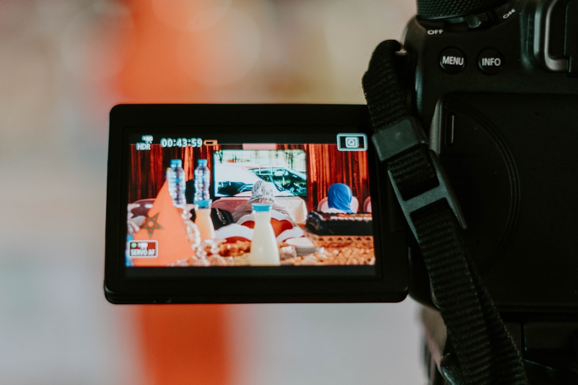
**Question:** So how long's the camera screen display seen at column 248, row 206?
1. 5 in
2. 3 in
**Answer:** 2. 3 in

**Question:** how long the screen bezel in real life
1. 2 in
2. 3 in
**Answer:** 2. 3 in

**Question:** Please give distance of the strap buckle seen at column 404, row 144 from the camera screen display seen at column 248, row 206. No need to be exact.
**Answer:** 2 in

